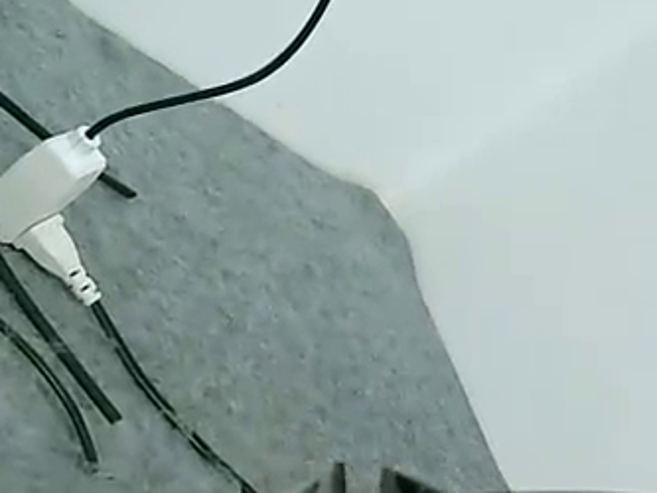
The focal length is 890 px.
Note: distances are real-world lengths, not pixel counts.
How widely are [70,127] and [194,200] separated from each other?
3.41 inches

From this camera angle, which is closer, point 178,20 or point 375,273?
point 178,20

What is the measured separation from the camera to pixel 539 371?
71.7 cm

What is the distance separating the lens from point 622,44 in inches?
29.04

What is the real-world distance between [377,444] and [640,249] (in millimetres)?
296

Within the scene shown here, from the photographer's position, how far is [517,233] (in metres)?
0.751

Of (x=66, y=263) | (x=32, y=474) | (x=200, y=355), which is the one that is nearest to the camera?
(x=32, y=474)

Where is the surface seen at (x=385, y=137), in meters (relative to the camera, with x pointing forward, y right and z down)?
(0.757, 0.048, -0.091)

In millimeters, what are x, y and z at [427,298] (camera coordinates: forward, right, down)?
(781, 87, 46)

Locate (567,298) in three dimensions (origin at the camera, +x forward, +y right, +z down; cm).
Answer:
(71.9, 19.7, 4.2)

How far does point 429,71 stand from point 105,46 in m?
0.264

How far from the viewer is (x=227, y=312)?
48.7 centimetres

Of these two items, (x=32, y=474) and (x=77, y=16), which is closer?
(x=32, y=474)

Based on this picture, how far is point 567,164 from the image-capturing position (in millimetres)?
742

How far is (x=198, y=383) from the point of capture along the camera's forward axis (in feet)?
1.404

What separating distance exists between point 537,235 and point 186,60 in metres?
0.316

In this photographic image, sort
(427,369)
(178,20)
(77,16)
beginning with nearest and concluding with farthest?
1. (77,16)
2. (178,20)
3. (427,369)

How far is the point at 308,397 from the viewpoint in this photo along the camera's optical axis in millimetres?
507

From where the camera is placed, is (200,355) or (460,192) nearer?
(200,355)

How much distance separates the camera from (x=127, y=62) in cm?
55.9

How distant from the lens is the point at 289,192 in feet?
2.139

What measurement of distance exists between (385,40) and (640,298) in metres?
0.281

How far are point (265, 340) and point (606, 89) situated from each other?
401 millimetres
